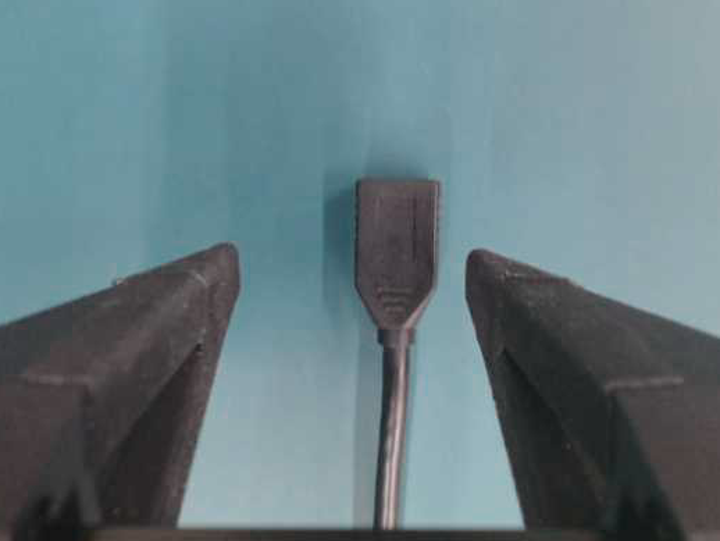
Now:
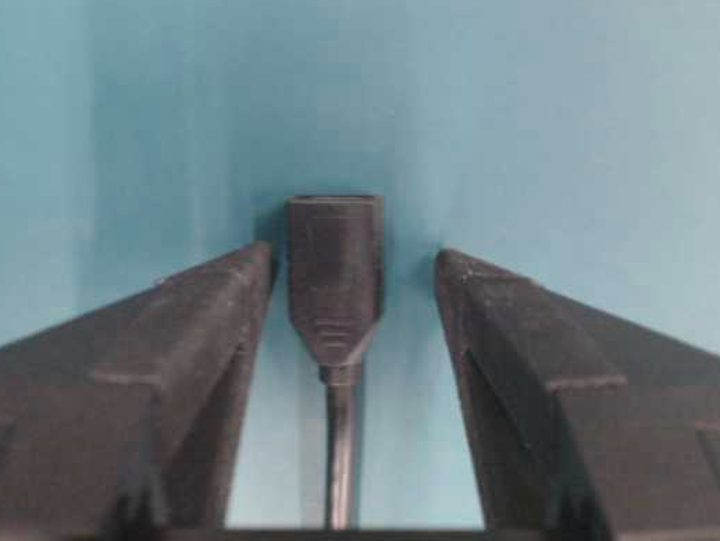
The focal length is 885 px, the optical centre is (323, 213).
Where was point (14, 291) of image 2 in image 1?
[109, 258]
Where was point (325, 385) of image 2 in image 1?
[383, 348]
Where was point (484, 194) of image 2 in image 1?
[526, 183]
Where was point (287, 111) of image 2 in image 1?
[356, 106]
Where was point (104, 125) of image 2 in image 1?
[197, 114]
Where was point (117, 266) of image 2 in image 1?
[201, 238]
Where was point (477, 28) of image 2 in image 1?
[523, 39]
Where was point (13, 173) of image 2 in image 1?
[114, 153]
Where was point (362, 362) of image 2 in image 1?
[414, 330]
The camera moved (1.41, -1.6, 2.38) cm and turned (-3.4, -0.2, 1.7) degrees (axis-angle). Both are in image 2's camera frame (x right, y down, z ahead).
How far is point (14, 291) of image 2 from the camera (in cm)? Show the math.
In image 1: (109, 258)
Lens distortion: small
Without the rotation = (109, 258) rotated by (3.4, 0.2, -1.7) degrees = (113, 212)
Disparity in x = 113 − 14 = 99 px
Pixels from centre = 113 − 323 = -210 px
Depth = (focal length × move right − pixels from centre × move ahead) / disparity = (885 × 1.41 − (-210) × 2.38) / 99 = (1247.85 − (-499.8)) / 99 = 1747.65 / 99 = 17.7 cm
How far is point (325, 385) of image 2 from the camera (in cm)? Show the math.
In image 1: (383, 348)
Lens distortion: small
Without the rotation = (383, 348) rotated by (3.4, 0.2, -1.7) degrees = (389, 293)
Disparity in y = 293 − 385 = -92 px
Pixels from centre = 293 − 213 = 80 px
Depth = (focal length × move down − pixels from centre × move ahead) / disparity = (885 × (-1.6) − 80 × 2.38) / (-92) = (-1416 − 190.4) / (-92) = -1606.4 / (-92) = 17.5 cm
